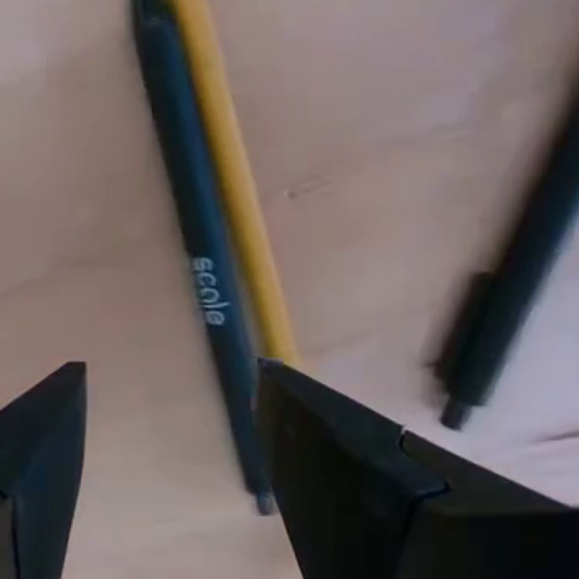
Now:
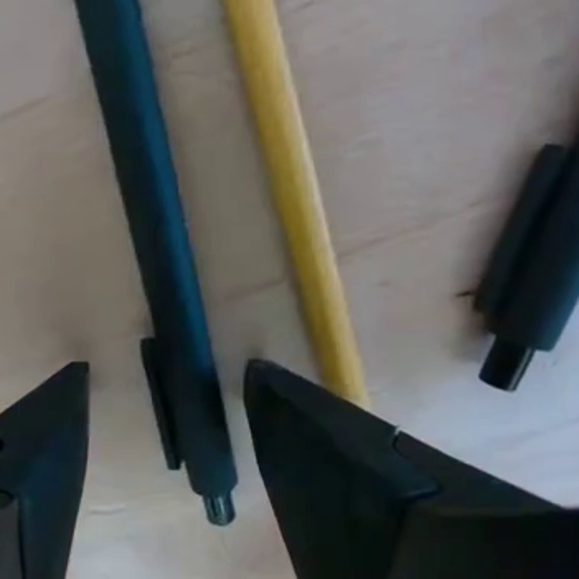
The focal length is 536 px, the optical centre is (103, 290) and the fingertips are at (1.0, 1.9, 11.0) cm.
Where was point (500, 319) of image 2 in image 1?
[456, 378]
